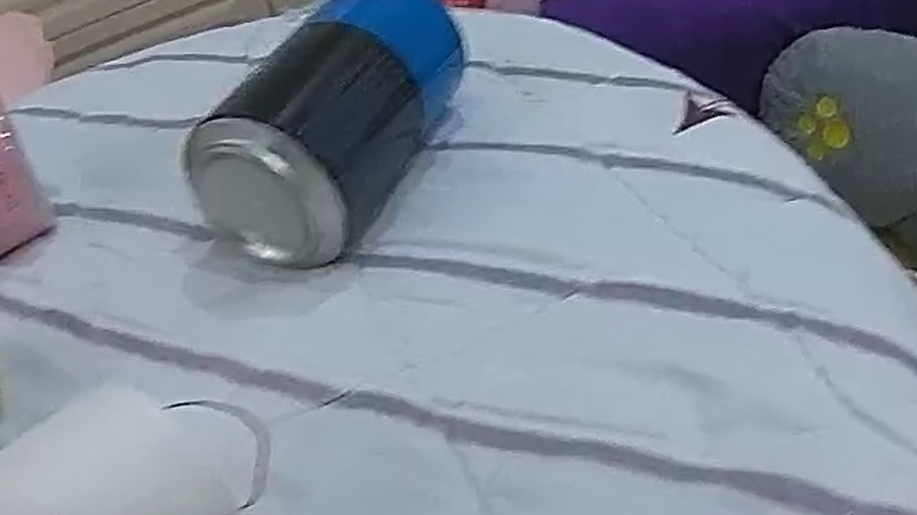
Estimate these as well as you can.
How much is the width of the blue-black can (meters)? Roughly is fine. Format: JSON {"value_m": 0.06}
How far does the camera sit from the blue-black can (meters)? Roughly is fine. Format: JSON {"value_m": 0.27}
